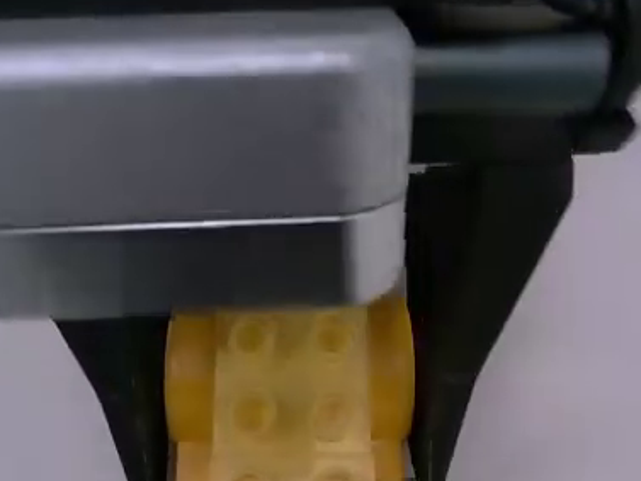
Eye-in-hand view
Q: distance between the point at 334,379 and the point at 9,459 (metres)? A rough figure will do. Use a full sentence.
The distance of the point at 334,379 from the point at 9,459 is about 0.10 meters.
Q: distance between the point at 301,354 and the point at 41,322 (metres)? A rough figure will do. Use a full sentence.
The distance of the point at 301,354 from the point at 41,322 is about 0.10 meters.
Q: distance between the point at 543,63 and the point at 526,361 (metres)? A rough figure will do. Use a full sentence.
The distance of the point at 543,63 from the point at 526,361 is about 0.12 meters.
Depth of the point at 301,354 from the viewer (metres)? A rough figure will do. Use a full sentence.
The distance between the camera and the point at 301,354 comes out to 0.11 meters.
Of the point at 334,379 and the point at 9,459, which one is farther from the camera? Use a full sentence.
Of the point at 9,459 and the point at 334,379, the one farther from the camera is the point at 9,459.
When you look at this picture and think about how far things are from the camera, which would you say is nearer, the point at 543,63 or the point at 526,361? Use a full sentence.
Between the point at 543,63 and the point at 526,361, the one that comes first in depth is the point at 543,63.
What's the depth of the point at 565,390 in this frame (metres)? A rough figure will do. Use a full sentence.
The distance between the camera and the point at 565,390 comes out to 0.18 meters.
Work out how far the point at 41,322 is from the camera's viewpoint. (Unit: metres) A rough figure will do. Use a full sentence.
The point at 41,322 appears at a camera distance of 0.18 meters.
